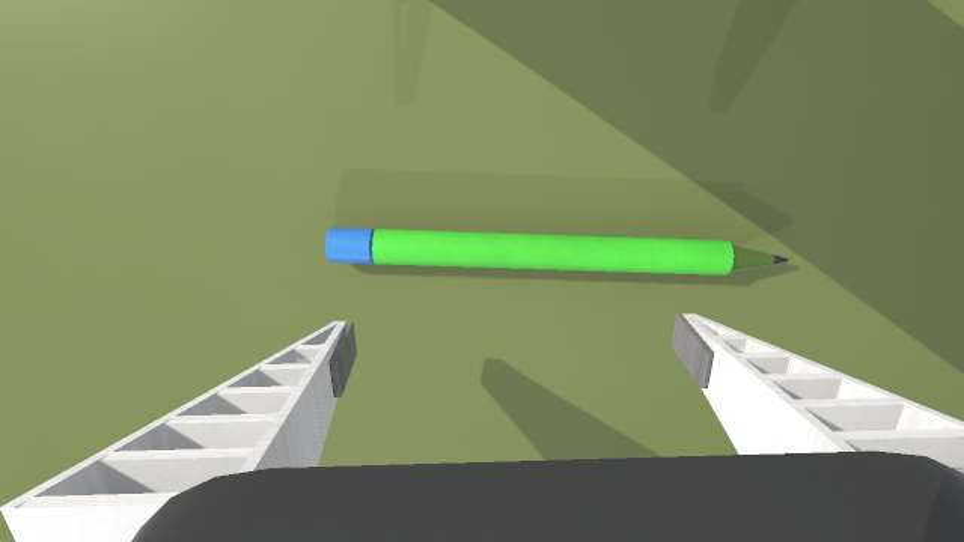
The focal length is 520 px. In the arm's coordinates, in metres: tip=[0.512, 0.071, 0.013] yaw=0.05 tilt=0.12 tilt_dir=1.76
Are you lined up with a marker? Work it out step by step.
Marker: at (541, 252)
Spot straight below the gripper: (508, 296)
Gap right in the picture ≈ 0.009 m
Gap up in the picture ≈ 0.018 m
Picture right, in the arm's axes = (cos(yaw), sin(yaw)) = (cos(0.05), sin(0.05)) = (0.999, 0.050)
Picture up, in the arm's axes = (-sin(yaw), cos(yaw)) = (-0.050, 0.999)
Move = gap right × picture right + gap up × picture up = 0.009 × (0.999, 0.050) + 0.018 × (-0.050, 0.999) = (0.008, 0.018) m
Goal = tip + move = (0.512, 0.071) + (0.008, 0.018) = (0.520, 0.089) m
Distance to move = √(0.008² + 0.018²) = 0.01970 m
Lined up (within 0.02 m)? 0.01970 < 0.02, so yes
